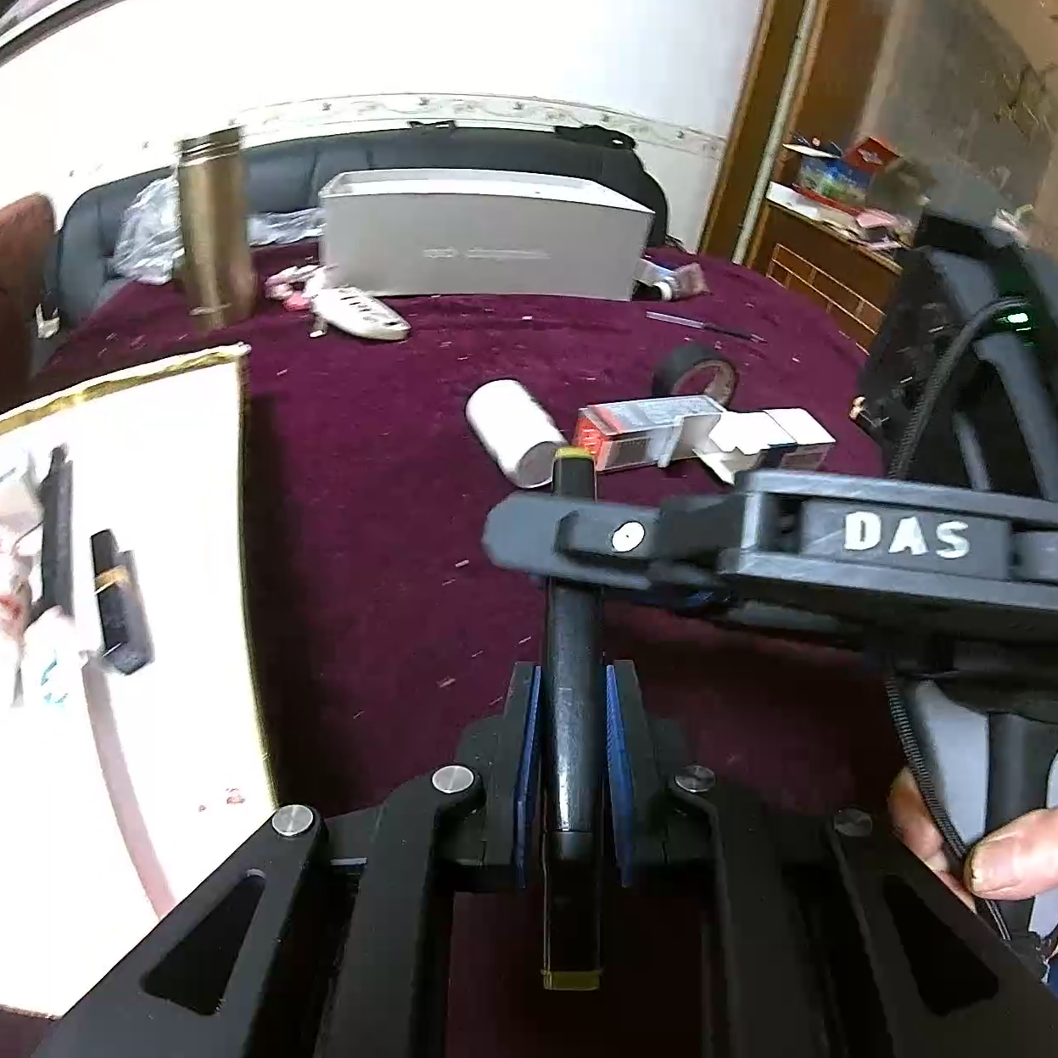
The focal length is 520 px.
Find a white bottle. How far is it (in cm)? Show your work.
Pixel: (512, 430)
Edges: (488, 453), (546, 411)
Apparent size = √((546 − 488)² + (453 − 411)²) = 72 px
Physical size ≈ 3.6 cm
Distance = focal length × physical size / apparent size = 520 × 3.6 / 72 = 26.0 cm
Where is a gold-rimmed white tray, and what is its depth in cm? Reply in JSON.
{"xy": [166, 382], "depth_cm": 24.4}
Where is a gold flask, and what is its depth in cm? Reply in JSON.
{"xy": [213, 229], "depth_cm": 28.5}
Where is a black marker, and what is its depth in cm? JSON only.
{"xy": [571, 653], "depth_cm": 11.9}
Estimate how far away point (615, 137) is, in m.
1.253
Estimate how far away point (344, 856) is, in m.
0.064
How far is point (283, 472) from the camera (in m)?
0.243
